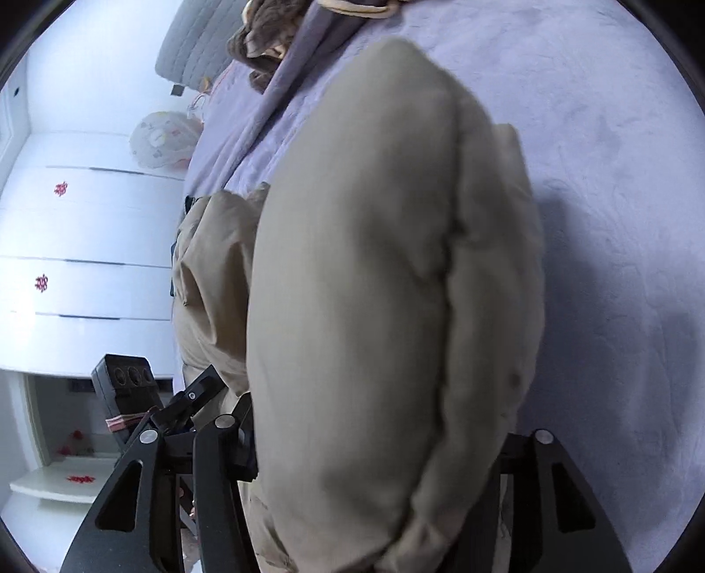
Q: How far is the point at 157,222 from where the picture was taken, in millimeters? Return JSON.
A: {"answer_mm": 1598}
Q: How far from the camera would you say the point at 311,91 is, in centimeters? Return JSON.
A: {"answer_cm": 29.9}
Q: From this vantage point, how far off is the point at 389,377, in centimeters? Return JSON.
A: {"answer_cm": 5.1}
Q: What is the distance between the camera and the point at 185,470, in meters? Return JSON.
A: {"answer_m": 0.064}
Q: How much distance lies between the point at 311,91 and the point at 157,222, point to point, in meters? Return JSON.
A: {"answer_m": 1.901}
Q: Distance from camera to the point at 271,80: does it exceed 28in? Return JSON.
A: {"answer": false}
